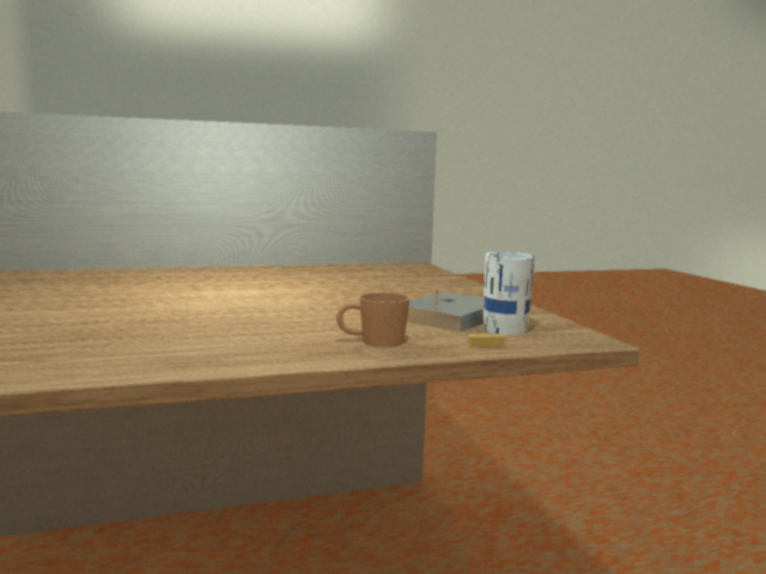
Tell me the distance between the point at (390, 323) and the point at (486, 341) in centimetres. 15.5
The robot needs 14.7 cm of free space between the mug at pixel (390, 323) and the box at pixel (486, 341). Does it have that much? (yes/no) no
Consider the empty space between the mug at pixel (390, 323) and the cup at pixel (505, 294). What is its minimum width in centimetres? 15.7
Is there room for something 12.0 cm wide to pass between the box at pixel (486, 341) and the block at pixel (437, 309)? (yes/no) no
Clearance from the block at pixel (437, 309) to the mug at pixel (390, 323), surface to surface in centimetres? 10.0
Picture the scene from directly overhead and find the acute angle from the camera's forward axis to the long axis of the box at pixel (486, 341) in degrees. 82
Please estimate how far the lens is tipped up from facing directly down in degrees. 79
